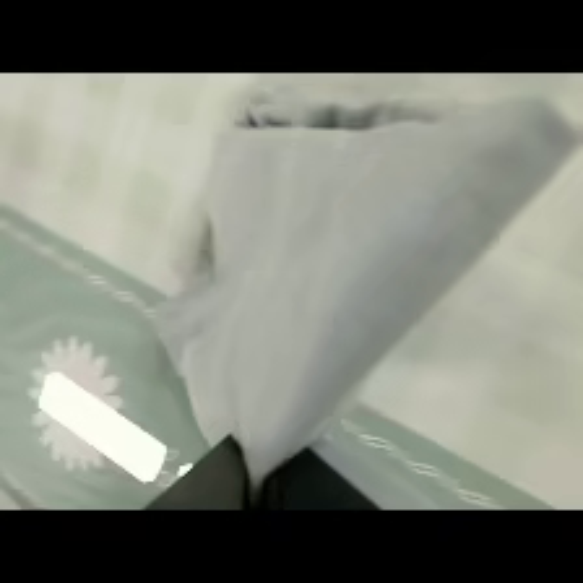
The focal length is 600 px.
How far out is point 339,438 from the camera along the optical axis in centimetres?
42.6

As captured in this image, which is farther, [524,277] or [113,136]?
[113,136]

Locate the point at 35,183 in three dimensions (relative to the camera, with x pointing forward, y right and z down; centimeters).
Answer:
(57.6, -21.0, -13.6)

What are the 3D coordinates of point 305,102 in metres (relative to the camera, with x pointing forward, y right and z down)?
(0.417, 0.037, -0.155)

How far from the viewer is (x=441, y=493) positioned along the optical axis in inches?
15.39

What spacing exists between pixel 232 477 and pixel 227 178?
33.8 cm

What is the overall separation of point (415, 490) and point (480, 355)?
0.335 ft

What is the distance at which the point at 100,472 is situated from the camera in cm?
54.0

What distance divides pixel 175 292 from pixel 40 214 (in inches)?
7.13

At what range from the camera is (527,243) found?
0.345 m

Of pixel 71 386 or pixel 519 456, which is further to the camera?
pixel 71 386

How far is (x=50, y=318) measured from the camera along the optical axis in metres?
0.575

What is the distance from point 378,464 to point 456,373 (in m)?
0.085

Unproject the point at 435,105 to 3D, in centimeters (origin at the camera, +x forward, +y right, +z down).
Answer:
(36.7, 11.2, -13.4)

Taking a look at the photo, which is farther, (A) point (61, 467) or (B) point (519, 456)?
(A) point (61, 467)

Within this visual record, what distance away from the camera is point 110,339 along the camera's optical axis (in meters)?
0.535

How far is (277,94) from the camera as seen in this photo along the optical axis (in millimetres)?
428

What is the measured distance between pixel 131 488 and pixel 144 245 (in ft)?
0.699

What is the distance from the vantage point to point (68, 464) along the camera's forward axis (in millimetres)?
553

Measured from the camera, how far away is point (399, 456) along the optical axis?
0.403m

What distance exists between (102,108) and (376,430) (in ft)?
1.167
